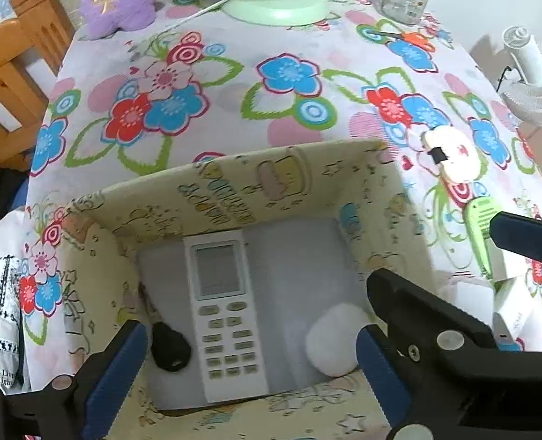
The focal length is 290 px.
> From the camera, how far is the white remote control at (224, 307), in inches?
It's roughly 7.3 in from the lens.
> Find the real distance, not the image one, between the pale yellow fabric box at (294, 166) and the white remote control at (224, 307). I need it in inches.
Roughly 4.0 in in a straight line.
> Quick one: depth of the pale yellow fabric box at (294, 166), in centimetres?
Close to 16.1 cm.
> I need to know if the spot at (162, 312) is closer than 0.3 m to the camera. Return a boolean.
True
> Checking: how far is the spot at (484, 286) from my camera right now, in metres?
Somewhere near 0.202 m.
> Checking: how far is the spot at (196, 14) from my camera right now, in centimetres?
About 35.0 cm from the camera.
